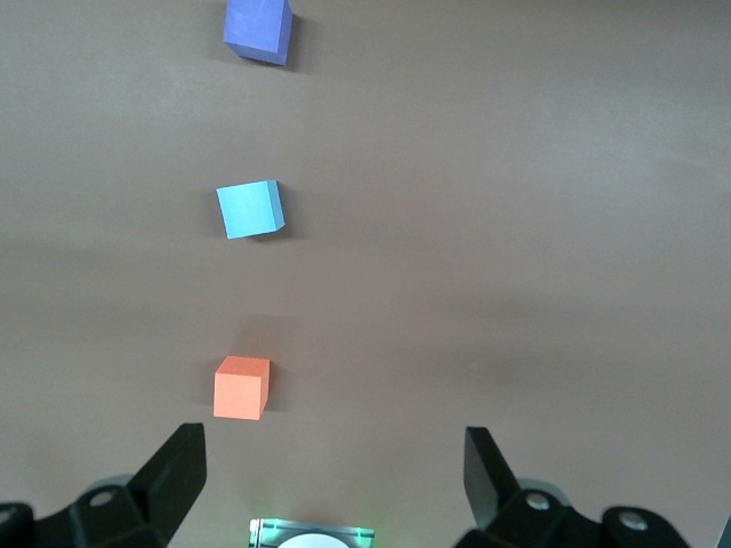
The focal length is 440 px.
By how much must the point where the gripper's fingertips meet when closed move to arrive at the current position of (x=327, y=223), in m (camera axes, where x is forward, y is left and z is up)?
(0.423, 0.044, 0.129)

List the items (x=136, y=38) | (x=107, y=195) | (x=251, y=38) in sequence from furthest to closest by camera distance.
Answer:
(x=107, y=195)
(x=136, y=38)
(x=251, y=38)

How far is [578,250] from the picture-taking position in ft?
1.99

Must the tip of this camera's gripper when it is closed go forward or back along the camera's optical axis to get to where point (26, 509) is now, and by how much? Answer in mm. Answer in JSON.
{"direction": "back", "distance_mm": 53}

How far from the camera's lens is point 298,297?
60.9 centimetres

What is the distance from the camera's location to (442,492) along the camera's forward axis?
0.69 meters

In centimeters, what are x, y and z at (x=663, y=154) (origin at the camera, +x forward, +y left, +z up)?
(58.0, -39.0, 16.1)

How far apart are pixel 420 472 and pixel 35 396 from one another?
57.5 centimetres

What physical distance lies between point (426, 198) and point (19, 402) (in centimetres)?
64.6

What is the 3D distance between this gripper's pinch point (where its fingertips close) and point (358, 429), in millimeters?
524

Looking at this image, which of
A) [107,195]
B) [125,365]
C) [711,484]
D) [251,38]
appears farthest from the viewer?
[711,484]

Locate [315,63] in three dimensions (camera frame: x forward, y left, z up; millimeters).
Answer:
(540, 65, 261)

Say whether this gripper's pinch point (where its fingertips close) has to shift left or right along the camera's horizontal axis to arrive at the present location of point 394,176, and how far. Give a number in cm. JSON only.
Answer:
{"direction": "right", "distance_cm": 4.5}

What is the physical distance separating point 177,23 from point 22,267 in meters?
0.38

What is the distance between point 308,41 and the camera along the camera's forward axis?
53.5 centimetres

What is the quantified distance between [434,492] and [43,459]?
59.2 centimetres

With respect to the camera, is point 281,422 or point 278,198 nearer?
point 278,198

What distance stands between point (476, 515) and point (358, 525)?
65.7cm

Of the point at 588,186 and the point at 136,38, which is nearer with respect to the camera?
the point at 136,38

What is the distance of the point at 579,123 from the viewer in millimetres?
568

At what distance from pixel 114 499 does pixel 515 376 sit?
0.61 meters

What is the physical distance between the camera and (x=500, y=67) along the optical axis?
54.9 centimetres

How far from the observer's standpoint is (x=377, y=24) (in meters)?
0.53

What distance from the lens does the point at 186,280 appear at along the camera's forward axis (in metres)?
0.60

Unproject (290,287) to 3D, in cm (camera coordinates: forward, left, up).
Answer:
(60.5, 10.6, -1.5)

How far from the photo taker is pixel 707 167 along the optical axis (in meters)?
0.59

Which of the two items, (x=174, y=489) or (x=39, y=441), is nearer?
(x=174, y=489)
